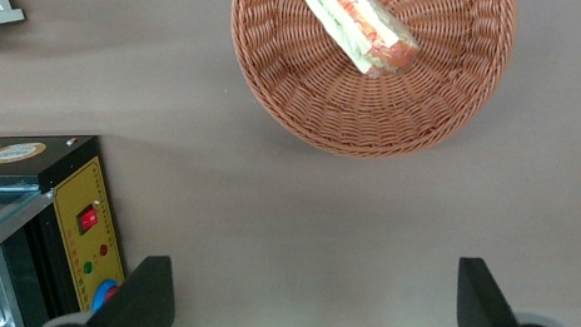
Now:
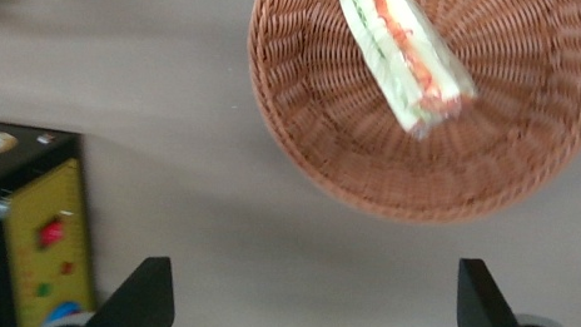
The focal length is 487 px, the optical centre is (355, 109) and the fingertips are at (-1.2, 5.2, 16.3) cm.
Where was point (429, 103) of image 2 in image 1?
[377, 51]
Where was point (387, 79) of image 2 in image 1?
[344, 39]
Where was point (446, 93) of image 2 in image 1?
[389, 41]
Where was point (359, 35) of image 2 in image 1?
[318, 12]
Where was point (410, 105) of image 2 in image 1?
[363, 55]
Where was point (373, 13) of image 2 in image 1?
out of view
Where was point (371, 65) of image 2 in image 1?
[330, 32]
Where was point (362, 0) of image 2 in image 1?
out of view
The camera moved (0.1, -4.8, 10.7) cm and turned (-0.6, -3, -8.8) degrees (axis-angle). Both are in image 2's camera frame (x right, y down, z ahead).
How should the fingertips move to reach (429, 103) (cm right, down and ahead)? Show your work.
In image 1: (377, 51)
Lens distortion: small
With the camera's turn undone = (377, 51) rotated by (0.6, 3, 8.8) degrees = (412, 52)
Disparity in y = 52 - 103 = -51 px
Pixels from centre = 52 - 109 = -57 px
Depth = (focal length * move down - pixels from centre * move ahead) / disparity = (487 * (-4.8) - (-57) * 10.7) / (-51) = (-2337.6 - (-609.9)) / (-51) = -1727.7 / (-51) = 33.9 cm
Right of the camera = (x - centre x) * depth / focal length = (429 - 355) * 33.9 / 487 = 5.2 cm
Down from the camera = (y - centre y) * depth / focal length = (103 - 109) * 33.9 / 487 = -0.4 cm
Offset = (right, down, depth) - fingertips = (5.2, -0.4, 33.9) - (-1.2, 5.2, 16.3) = (6.4, -5.6, 17.6) cm
If I closed now, would that point be between the fingertips? no
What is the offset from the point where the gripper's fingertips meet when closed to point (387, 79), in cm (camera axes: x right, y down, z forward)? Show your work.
In image 1: (344, 39)
Lens distortion: small
With the camera's turn undone = (344, 39) rotated by (0.6, 3, 8.8) degrees = (381, 35)
Disparity in y = 35 - 79 = -44 px
Pixels from centre = 35 - 109 = -74 px
Depth = (focal length * move down - pixels from centre * move ahead) / disparity = (487 * (-4.8) - (-74) * 10.7) / (-44) = (-2337.6 - (-791.8)) / (-44) = -1545.8 / (-44) = 35.1 cm
Right of the camera = (x - centre x) * depth / focal length = (387 - 355) * 35.1 / 487 = 2.3 cm
Down from the camera = (y - centre y) * depth / focal length = (79 - 109) * 35.1 / 487 = -2.2 cm
Offset = (right, down, depth) - fingertips = (2.3, -2.2, 35.1) - (-1.2, 5.2, 16.3) = (3.5, -7.4, 18.8) cm
If I closed now, would that point be between the fingertips? no
